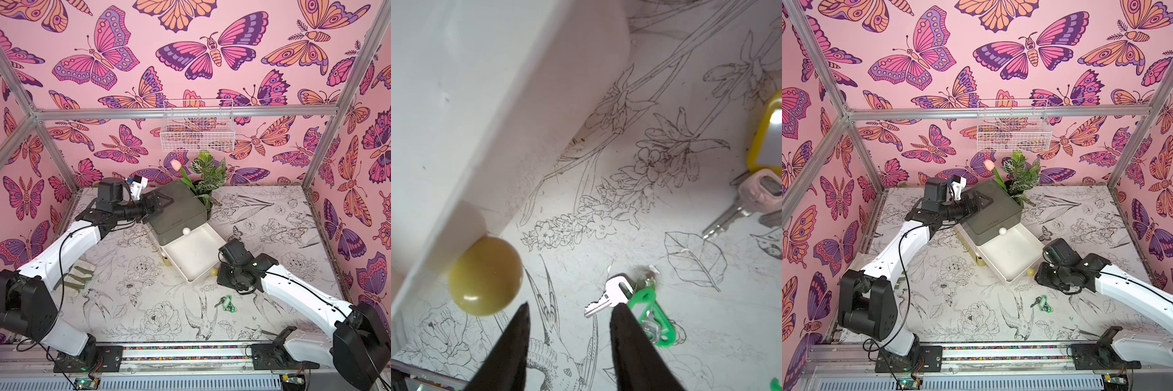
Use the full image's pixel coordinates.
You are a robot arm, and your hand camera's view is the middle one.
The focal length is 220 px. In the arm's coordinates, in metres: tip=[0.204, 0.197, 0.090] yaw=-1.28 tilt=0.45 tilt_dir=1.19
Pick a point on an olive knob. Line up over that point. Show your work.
Olive knob: pixel (485, 276)
Spot straight below the gripper: (611, 242)
Gap right in the picture ≈ -0.028 m
Gap up in the picture ≈ 0.024 m (as if seen from straight overhead; perspective puts the point's pixel below the landing spot)
Picture right, in the arm's axes = (cos(yaw), sin(yaw)) = (cos(-1.28), sin(-1.28)) = (0.287, -0.958)
Picture up, in the arm's axes = (-sin(yaw), cos(yaw)) = (0.958, 0.287)
Move = gap right × picture right + gap up × picture up = -0.028 × (0.287, -0.958) + 0.024 × (0.958, 0.287) = (0.015, 0.034) m
New position = tip + move = (0.204, 0.197) + (0.015, 0.034) = (0.219, 0.231) m
Distance to move = √(0.015² + 0.034²) = 0.037 m
Already lined up (within 0.02 m)? 0.037 ≥ 0.02, so no
